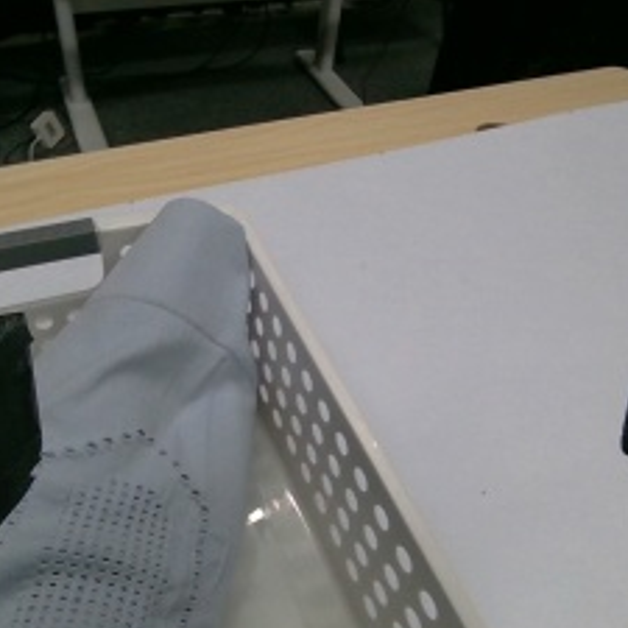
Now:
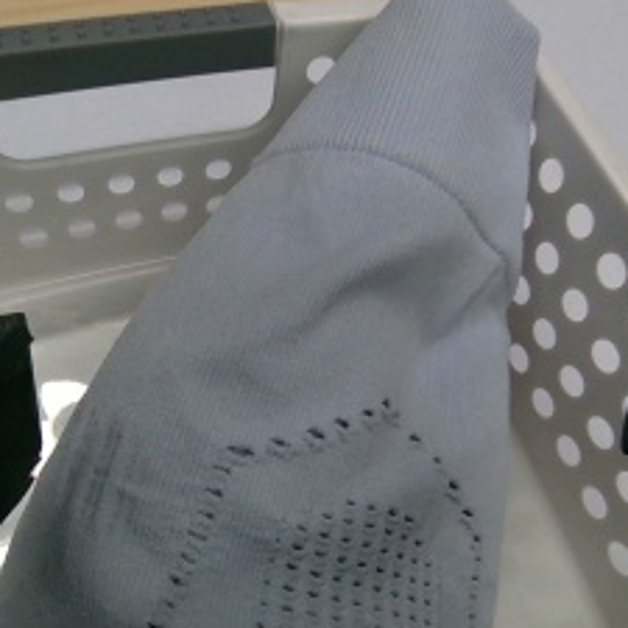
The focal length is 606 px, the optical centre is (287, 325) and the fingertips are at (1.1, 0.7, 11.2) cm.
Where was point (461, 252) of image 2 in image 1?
[194, 348]
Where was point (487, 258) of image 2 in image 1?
[214, 351]
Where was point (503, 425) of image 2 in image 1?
[237, 449]
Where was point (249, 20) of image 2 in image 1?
[78, 230]
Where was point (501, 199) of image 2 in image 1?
[222, 317]
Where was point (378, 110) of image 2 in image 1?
[139, 275]
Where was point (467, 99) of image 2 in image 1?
[192, 265]
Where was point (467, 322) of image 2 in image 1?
[210, 388]
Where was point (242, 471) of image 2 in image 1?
[47, 465]
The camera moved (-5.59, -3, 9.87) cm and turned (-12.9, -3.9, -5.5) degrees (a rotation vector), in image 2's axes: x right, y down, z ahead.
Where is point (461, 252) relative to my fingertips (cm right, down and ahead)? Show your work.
Same point in image 1: (194, 348)
Lens distortion: small
With the camera's turn undone = (194, 348) rotated by (12.9, 3.9, 5.5) degrees = (239, 204)
Disparity in x = 239 - 461 = -222 px
Pixels from centre = 239 - 287 = -48 px
Depth = (focal length * move right - pixels from centre * move ahead) / disparity = (606 * (-5.59) - (-48) * 9.87) / (-222) = (-3387.54 - (-473.76)) / (-222) = -2913.78 / (-222) = 13.1 cm
Right of the camera = (x - centre x) * depth / focal length = (461 - 287) * 13.1 / 606 = 3.8 cm
Down from the camera = (y - centre y) * depth / focal length = (252 - 325) * 13.1 / 606 = -1.6 cm
Offset = (right, down, depth) - fingertips = (3.8, -1.6, 13.1) - (1.1, 0.7, 11.2) = (2.7, -2.3, 1.9) cm
If I closed now, would that point be between the fingertips? no
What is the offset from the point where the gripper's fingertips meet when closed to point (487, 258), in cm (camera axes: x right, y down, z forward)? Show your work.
Same point in image 1: (214, 351)
Lens distortion: small
With the camera's turn undone = (214, 351) rotated by (12.9, 3.9, 5.5) degrees = (259, 208)
Disparity in x = 259 - 487 = -228 px
Pixels from centre = 259 - 287 = -28 px
Depth = (focal length * move right - pixels from centre * move ahead) / disparity = (606 * (-5.59) - (-28) * 9.87) / (-228) = (-3387.54 - (-276.36)) / (-228) = -3111.18 / (-228) = 13.6 cm
Right of the camera = (x - centre x) * depth / focal length = (487 - 287) * 13.6 / 606 = 4.5 cm
Down from the camera = (y - centre y) * depth / focal length = (258 - 325) * 13.6 / 606 = -1.5 cm
Offset = (right, down, depth) - fingertips = (4.5, -1.5, 13.6) - (1.1, 0.7, 11.2) = (3.4, -2.2, 2.4) cm
If I closed now, would that point be between the fingertips? no
